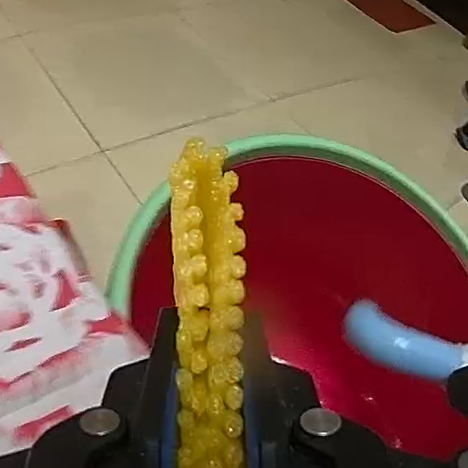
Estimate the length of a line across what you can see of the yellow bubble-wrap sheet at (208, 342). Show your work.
Real span ≈ 1.4 cm
Edge pixels: (175, 343), (243, 342)
Span in pixels = √((243 - 175)² + (343 - 342)²) = 68 px
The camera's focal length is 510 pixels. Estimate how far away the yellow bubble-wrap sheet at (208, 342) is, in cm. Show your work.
Distance = focal length × real span / span in pixels = 510 × 1.4 / 68 = 10.5 cm
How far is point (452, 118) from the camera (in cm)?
153.6
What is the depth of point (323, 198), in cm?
35.2
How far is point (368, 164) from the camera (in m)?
0.33
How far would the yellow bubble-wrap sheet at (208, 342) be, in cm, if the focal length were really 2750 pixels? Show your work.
Distance = focal length × real span / span in pixels = 2750 × 1.4 / 68 = 56.6 cm
